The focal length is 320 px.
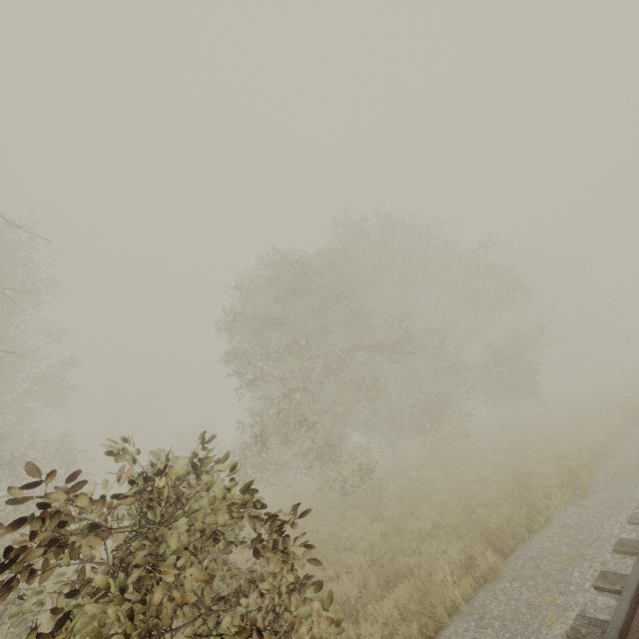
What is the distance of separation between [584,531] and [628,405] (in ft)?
31.3

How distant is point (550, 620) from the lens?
3.69 meters

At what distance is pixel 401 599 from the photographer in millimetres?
5090

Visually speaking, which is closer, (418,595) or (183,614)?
(183,614)

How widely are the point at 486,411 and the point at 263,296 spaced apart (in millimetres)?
23847

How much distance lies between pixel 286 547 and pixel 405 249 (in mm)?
21089

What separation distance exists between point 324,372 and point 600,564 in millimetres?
9352

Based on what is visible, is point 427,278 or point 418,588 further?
point 427,278

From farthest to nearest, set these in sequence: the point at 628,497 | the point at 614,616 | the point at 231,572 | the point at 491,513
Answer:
the point at 491,513
the point at 628,497
the point at 231,572
the point at 614,616

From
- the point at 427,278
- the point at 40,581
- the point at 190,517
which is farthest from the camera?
the point at 427,278

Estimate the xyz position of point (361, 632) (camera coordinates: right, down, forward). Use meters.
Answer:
(0.63, 4.64, 4.73)

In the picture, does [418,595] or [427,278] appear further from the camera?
[427,278]

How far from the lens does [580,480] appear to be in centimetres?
712

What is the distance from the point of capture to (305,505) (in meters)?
12.7

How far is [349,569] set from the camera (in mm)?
7055

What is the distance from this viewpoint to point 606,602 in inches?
146

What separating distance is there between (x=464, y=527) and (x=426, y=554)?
3.89ft

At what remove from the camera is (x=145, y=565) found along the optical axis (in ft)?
9.94

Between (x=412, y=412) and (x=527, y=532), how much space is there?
8.81 metres

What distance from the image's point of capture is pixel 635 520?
511 cm

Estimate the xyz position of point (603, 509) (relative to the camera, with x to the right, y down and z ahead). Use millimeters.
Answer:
(5484, 3672, 6168)

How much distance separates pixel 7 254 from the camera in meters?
14.9
